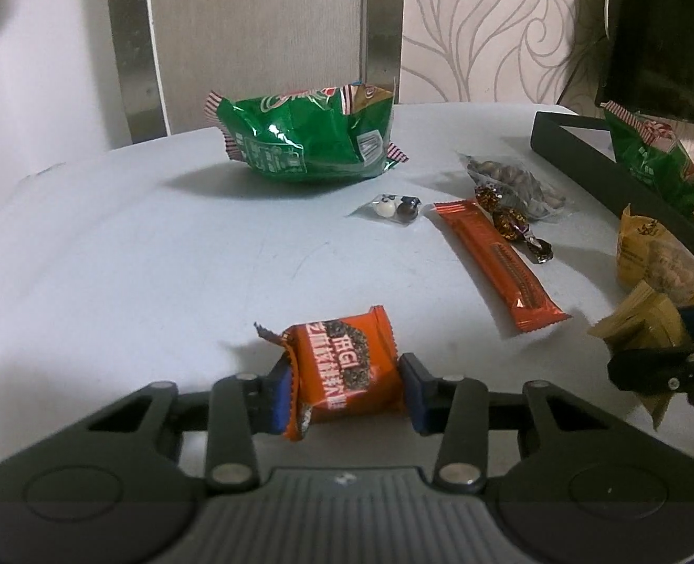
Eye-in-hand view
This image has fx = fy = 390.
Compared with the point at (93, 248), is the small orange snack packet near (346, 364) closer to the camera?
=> yes
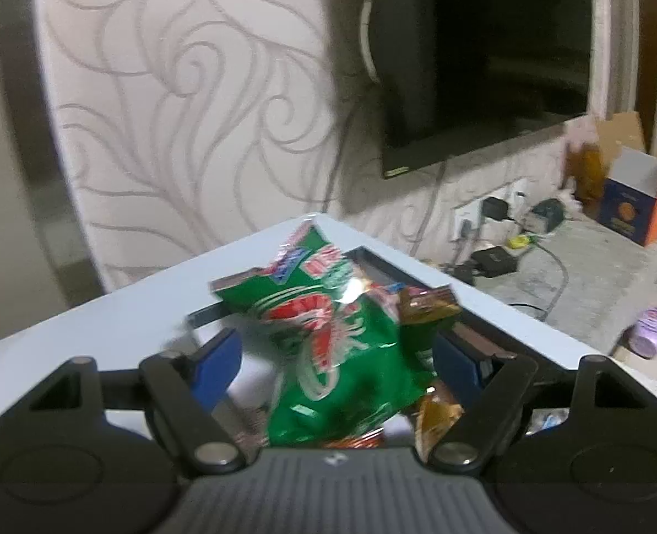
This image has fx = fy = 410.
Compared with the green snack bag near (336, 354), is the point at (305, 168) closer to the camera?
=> no
